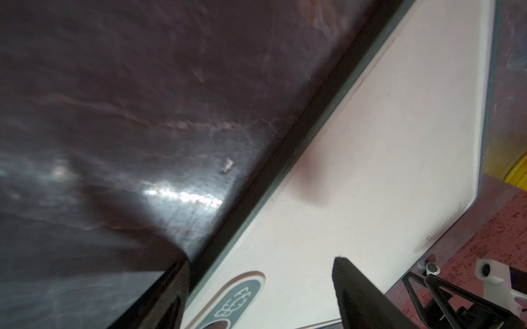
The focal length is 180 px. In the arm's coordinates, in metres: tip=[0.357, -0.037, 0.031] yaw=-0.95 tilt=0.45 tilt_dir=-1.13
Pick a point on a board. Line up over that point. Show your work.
Board: at (371, 171)
Spot straight below the gripper: (252, 245)
Gap right in the image ~ 0.081 m
Gap up in the image ~ 0.027 m
Image right, in the arm's axes = (cos(yaw), sin(yaw)) = (cos(-0.95), sin(-0.95)) = (0.582, -0.813)
Image up, in the arm's axes = (-sin(yaw), cos(yaw)) = (0.813, 0.582)
Move = gap right * image right + gap up * image up = 0.081 * (0.582, -0.813) + 0.027 * (0.813, 0.582) = (0.069, -0.050) m
New position = tip + move = (0.357, -0.037) + (0.069, -0.050) = (0.426, -0.087) m
Distance to move = sqrt(0.069**2 + (-0.050)**2) = 0.085 m
Lined up to begin with (within 0.02 m)? 0.085 >= 0.02, so no
